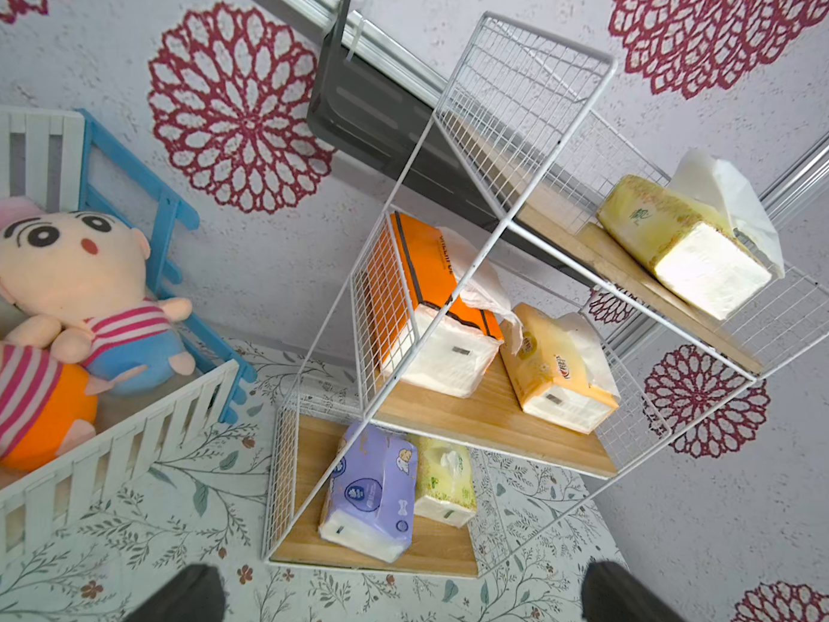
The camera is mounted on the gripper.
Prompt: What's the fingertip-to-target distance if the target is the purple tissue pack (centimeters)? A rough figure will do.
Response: roughly 38 centimetres

